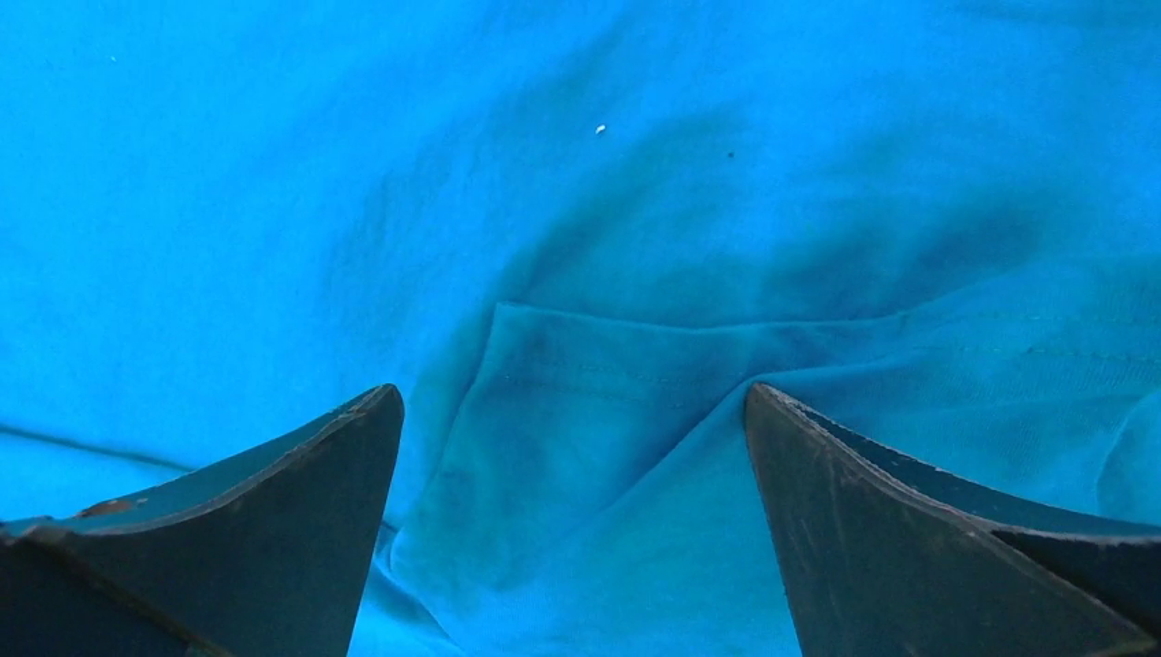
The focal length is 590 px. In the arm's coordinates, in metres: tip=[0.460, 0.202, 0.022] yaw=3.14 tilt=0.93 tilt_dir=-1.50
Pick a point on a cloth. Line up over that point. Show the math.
Cloth: at (327, 208)
Spot straight below the gripper: (574, 397)
Gap right in the image ~ -0.070 m
Gap up in the image ~ 0.053 m
Image right, in the arm's axes = (cos(yaw), sin(yaw)) = (cos(3.14), sin(3.14)) = (-1.000, 0.002)
Image up, in the arm's axes = (-sin(yaw), cos(yaw)) = (-0.002, -1.000)
Move = gap right * image right + gap up * image up = -0.070 * (-1.000, 0.002) + 0.053 * (-0.002, -1.000) = (0.070, -0.053) m
New position = tip + move = (0.460, 0.202) + (0.070, -0.053) = (0.530, 0.149) m
Distance to move = sqrt(0.070**2 + (-0.053)**2) = 0.088 m
Lined up before moving (within 0.02 m)? 0.088 >= 0.02, so no
